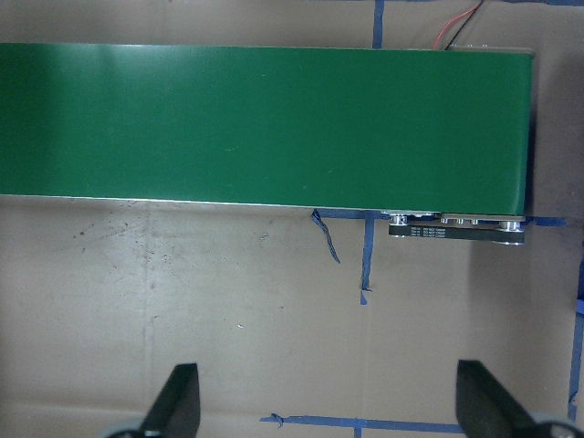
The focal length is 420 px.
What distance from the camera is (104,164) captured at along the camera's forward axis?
41.5 centimetres

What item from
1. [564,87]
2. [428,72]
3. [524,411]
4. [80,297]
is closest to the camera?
[524,411]

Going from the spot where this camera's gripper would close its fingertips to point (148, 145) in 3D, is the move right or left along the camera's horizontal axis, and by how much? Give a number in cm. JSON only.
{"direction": "left", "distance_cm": 15.3}

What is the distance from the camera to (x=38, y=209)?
19.42 inches

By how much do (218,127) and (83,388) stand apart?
35.2 centimetres

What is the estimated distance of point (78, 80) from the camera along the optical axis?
1.355 ft

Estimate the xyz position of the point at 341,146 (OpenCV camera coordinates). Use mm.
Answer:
(45, -69, 404)

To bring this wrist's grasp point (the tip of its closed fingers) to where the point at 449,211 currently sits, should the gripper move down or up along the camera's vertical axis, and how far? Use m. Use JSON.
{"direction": "up", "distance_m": 0.065}

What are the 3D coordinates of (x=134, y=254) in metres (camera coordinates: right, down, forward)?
(-0.184, 0.041, 0.491)

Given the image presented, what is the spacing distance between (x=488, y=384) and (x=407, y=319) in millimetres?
367

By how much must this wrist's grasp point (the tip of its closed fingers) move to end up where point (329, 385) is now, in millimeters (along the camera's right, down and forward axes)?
(29, 134, 327)

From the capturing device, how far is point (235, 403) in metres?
0.494

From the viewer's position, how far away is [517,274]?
0.471 metres

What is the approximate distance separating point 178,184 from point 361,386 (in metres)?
0.303

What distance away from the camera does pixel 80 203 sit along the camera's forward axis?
1.611ft

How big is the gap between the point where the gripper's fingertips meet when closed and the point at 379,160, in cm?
27.7

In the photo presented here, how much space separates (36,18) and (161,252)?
30.4 cm

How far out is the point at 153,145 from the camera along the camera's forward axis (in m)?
0.412

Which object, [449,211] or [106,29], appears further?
[106,29]

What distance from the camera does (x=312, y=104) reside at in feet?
1.325

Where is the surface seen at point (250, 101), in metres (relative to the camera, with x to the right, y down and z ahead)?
(-0.042, -0.112, 0.406)

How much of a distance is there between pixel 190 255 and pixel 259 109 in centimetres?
18.8

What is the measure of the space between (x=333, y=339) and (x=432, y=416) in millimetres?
143

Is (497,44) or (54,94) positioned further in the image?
(497,44)

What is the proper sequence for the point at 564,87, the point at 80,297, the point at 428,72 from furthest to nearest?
the point at 80,297, the point at 564,87, the point at 428,72

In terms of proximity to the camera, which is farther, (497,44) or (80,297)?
(80,297)

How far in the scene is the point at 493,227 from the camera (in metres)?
0.402
